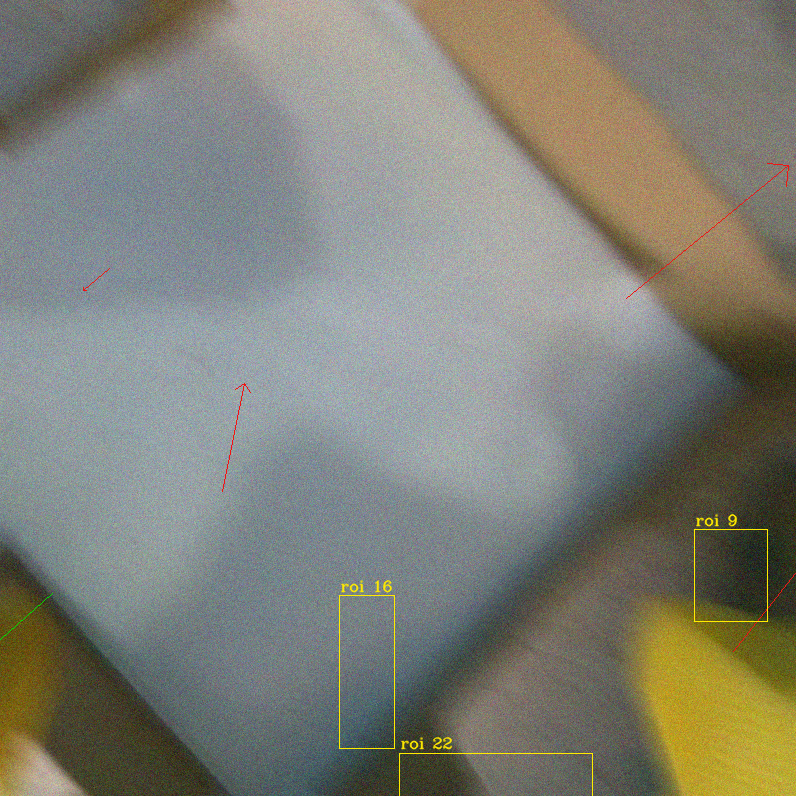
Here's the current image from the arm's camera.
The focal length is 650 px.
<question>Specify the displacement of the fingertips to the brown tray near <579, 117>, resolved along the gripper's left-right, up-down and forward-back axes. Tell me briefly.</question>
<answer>The fingertips need to go 67mm to the right, 61mm up and 133mm forward.</answer>
